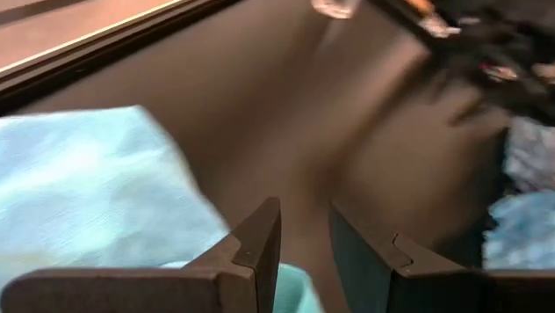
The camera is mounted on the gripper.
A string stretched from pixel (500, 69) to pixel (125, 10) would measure 45 cm.
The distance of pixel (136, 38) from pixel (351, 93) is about 32 cm.
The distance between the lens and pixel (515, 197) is 46 cm.
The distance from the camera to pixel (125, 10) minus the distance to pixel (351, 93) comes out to -8 cm.
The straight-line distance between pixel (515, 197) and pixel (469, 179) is 9 cm.
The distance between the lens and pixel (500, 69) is 28 cm.
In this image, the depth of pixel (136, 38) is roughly 36 cm.
